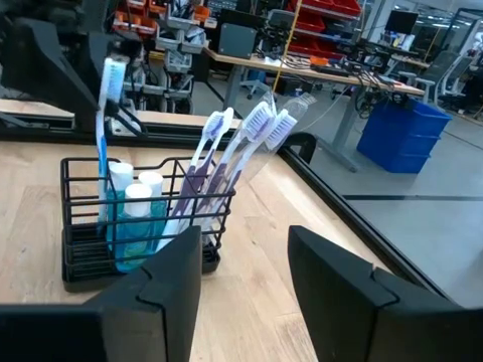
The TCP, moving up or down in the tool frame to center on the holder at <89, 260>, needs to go 5.0 in down.
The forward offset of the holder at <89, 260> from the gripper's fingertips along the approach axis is 6.7 in.
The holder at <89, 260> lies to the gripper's left.
